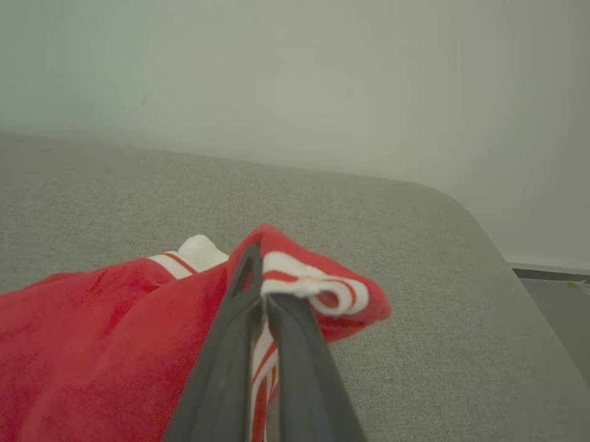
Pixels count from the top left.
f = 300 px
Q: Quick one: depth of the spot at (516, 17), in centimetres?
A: 42.5 centimetres
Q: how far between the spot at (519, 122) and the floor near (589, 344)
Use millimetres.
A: 574 millimetres
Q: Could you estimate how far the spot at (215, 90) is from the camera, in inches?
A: 18.1 inches
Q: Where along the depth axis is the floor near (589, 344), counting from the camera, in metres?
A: 0.691 metres
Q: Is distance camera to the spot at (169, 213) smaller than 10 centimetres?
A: No
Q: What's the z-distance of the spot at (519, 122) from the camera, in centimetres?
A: 52.6 centimetres
